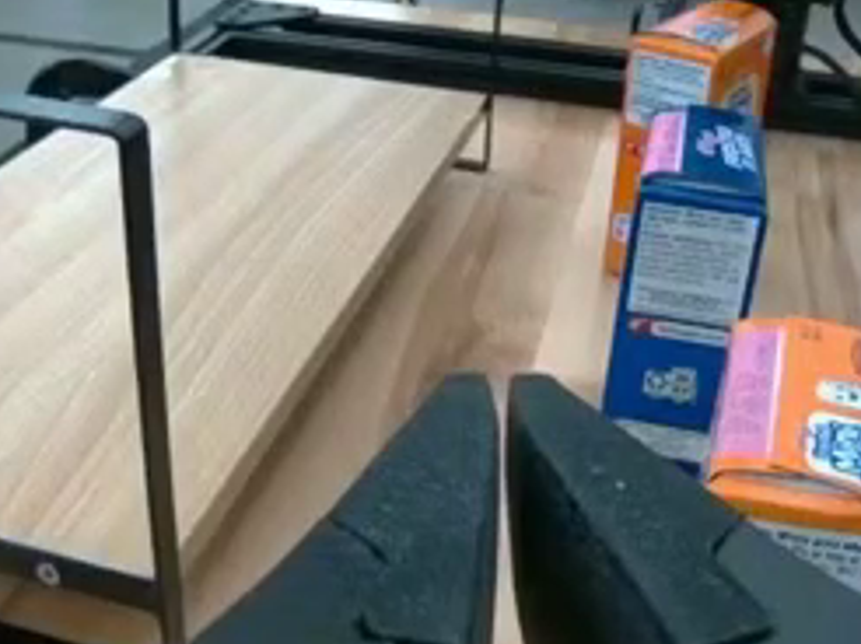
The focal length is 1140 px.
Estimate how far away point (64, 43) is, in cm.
332.4
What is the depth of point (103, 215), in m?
0.499
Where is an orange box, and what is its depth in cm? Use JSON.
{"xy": [803, 442], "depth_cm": 24.2}
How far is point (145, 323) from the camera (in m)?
0.267
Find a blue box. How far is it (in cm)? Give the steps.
Pixel: (705, 201)
Edge pixels: (625, 275), (749, 297)
Size in pixels = √((749 - 625)² + (297 - 275)²) = 126 px
Physical size ≈ 4.1 cm
Distance = focal length × physical size / size in pixels = 1140 × 4.1 / 126 = 37.1 cm
